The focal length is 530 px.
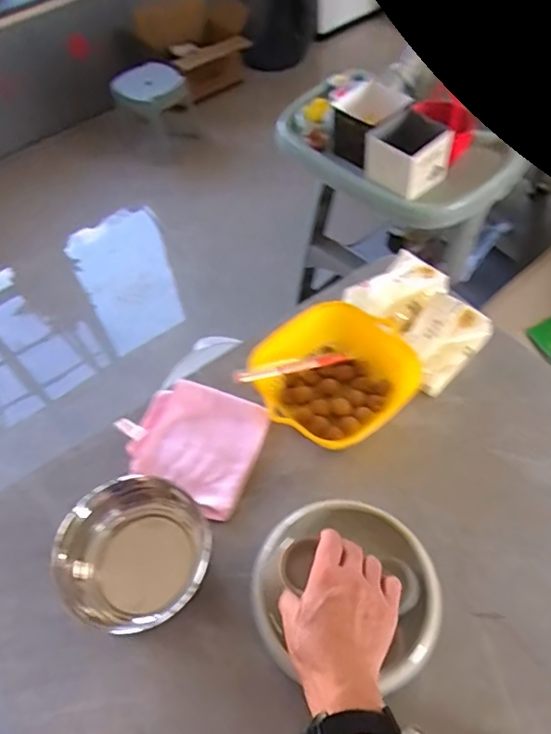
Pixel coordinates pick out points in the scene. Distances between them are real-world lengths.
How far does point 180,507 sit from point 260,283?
1.559m

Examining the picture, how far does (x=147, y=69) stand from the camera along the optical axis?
7.307 feet

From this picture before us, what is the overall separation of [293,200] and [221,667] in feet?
5.376

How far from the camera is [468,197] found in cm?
102.3

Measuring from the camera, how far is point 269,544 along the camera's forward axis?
1.932 ft

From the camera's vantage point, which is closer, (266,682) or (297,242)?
(266,682)

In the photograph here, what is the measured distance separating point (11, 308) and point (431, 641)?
264.3 cm

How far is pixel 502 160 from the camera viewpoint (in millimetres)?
1049

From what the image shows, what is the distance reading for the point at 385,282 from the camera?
775mm

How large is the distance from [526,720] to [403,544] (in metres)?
0.193

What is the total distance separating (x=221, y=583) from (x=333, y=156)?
2.910 ft

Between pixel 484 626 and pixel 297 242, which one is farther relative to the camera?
pixel 297 242

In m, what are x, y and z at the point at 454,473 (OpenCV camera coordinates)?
(0.234, 0.139, 0.695)

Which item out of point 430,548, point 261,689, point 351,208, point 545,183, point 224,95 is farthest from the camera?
point 224,95

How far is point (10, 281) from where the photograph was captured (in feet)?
8.408

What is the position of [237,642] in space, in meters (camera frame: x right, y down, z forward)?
(-0.041, 0.304, 0.586)

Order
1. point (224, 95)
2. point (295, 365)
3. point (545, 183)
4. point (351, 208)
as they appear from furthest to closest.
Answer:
point (224, 95) → point (351, 208) → point (545, 183) → point (295, 365)

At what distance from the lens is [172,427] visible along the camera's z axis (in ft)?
2.361

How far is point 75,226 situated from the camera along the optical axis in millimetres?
2563

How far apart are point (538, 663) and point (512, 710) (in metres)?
0.063

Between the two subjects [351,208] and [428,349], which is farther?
[351,208]

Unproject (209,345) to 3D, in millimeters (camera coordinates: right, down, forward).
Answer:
(-143, -47, 1152)

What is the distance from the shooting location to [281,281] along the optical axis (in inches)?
81.69
